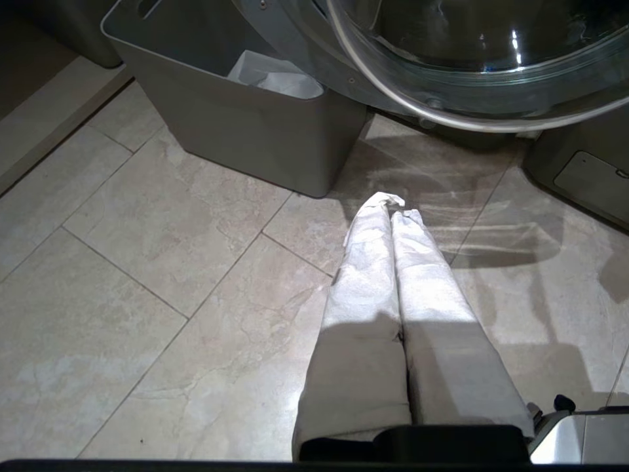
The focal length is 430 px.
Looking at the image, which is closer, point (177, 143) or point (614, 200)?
point (614, 200)

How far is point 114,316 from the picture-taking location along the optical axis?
0.80 metres

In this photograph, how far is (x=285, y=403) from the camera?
716 mm

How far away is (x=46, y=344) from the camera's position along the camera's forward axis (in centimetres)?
79.2

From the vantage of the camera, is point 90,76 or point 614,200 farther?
point 90,76

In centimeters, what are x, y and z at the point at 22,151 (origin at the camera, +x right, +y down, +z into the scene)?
(-59.0, -17.1, 92.3)

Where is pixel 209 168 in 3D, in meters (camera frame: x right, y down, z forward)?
(-0.217, -0.141, 0.922)

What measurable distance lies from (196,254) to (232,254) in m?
0.07

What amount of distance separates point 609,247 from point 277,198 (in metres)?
0.67

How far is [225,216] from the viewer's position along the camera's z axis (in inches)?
34.29

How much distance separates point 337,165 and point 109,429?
1.966 feet

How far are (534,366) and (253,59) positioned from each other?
0.82 m

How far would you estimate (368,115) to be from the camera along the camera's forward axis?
957 millimetres

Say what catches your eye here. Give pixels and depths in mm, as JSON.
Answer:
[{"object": "grey laundry basket", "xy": [246, 124], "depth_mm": 712}, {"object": "floor", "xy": [128, 315], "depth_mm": 799}]

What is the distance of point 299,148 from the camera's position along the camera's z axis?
2.362 feet

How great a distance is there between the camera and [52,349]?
78.7 cm

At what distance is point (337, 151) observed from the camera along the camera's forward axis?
0.79 metres
